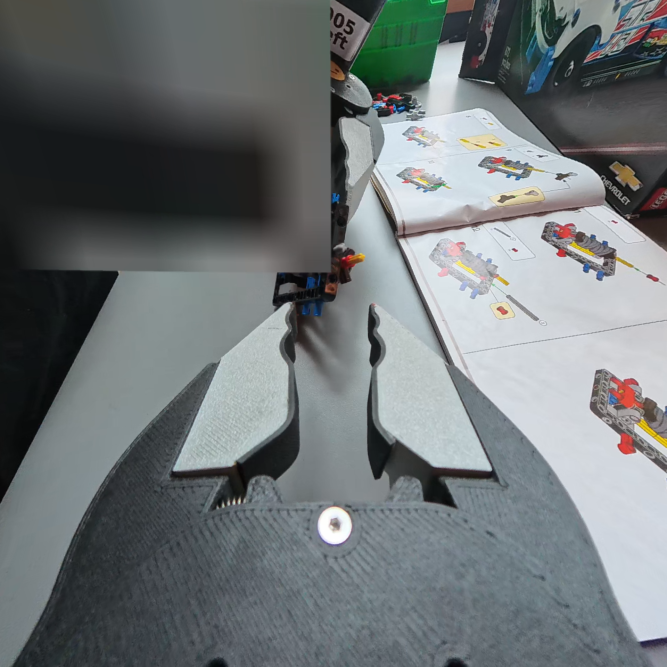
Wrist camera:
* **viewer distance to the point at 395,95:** 46 cm
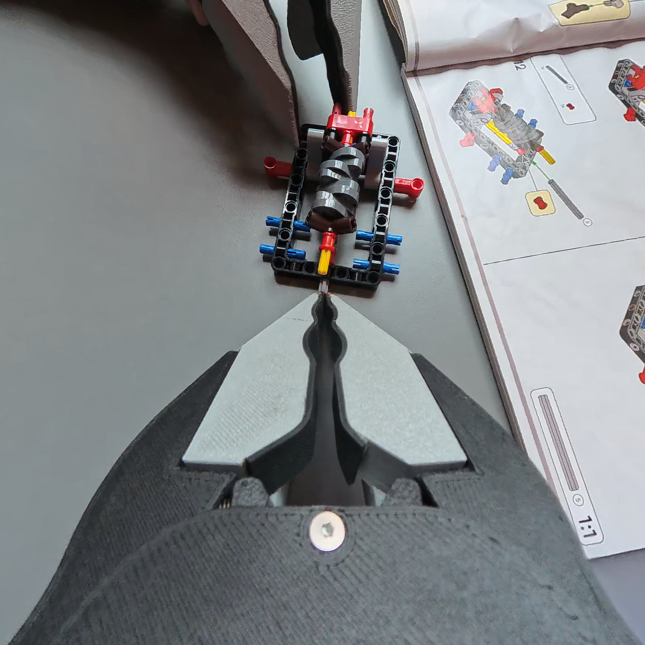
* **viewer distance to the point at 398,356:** 9 cm
